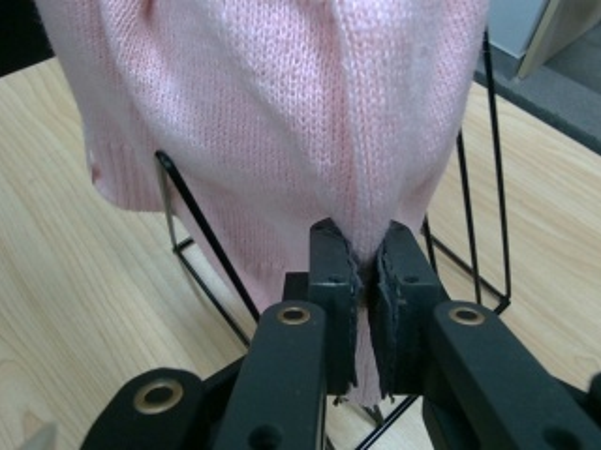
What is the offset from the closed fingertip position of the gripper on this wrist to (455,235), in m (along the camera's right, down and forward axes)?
(0.106, 0.002, 0.201)

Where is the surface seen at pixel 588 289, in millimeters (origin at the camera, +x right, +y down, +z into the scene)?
(209, 47, 282)

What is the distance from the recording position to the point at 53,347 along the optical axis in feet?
0.907

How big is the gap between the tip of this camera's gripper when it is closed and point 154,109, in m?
0.068

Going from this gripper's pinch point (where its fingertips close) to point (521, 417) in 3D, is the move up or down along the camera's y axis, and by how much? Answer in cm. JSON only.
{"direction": "down", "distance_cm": 1.6}

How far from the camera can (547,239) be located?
1.007ft

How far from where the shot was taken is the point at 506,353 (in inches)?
2.30

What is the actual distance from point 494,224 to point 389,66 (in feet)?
0.918

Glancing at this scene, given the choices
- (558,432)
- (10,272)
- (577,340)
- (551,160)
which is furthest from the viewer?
(551,160)

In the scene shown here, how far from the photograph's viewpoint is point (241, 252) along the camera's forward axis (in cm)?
16.5

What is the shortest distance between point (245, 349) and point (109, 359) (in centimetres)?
8.8

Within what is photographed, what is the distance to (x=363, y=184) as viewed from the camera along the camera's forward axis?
8.6 centimetres

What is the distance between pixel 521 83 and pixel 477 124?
116.4 cm

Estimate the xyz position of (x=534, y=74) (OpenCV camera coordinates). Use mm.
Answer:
(801, -519, 1348)

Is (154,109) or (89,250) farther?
(89,250)

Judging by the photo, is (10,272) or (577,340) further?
(10,272)

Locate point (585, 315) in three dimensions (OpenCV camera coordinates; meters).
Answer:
(0.198, 0.063, 0.271)

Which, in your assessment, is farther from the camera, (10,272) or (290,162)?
(10,272)

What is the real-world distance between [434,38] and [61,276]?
1.023ft

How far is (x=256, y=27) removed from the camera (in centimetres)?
8.1

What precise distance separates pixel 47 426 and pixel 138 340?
6.6 centimetres

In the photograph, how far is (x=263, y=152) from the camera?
0.331 ft

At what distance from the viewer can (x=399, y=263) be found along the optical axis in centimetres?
8.4

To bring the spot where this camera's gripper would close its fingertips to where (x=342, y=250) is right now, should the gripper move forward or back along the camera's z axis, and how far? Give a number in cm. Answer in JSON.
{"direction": "back", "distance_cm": 2.0}

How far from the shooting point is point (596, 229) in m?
0.310

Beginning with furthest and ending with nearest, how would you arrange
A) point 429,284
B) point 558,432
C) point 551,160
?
point 551,160 > point 429,284 > point 558,432
